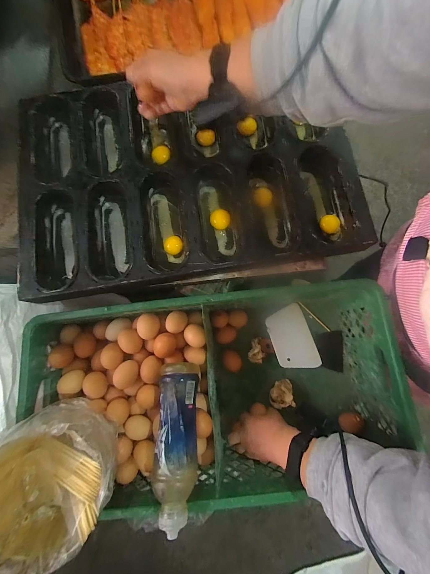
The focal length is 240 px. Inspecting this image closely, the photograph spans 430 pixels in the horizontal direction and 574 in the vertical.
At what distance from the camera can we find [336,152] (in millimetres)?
402

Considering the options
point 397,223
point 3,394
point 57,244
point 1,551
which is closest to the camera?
point 1,551

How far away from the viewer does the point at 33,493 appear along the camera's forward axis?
0.392 metres

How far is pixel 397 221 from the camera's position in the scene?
1.119 metres

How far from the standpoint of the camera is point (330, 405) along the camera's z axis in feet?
1.719

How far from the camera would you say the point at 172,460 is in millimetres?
363

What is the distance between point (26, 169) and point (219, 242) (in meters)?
0.384

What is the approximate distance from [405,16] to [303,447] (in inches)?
19.03

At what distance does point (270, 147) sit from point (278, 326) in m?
0.380

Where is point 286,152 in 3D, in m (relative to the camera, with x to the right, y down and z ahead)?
(0.132, -0.245, 0.424)

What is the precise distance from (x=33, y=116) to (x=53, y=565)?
0.712 metres

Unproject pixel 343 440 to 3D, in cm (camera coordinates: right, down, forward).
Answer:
(18.1, 21.3, 33.0)

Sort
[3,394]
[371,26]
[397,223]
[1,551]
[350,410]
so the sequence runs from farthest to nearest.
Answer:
[397,223]
[350,410]
[3,394]
[1,551]
[371,26]

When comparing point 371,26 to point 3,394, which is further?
point 3,394

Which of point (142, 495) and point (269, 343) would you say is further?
point (269, 343)

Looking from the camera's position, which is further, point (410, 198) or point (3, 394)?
point (410, 198)

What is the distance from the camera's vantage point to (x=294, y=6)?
225mm

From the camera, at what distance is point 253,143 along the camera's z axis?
0.460m

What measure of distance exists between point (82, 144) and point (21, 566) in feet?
2.099

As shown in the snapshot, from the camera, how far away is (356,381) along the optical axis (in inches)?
20.30

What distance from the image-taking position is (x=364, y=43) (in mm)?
198

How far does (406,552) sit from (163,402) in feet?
1.066

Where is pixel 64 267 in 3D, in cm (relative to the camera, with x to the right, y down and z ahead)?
(-27.9, -3.7, 45.7)
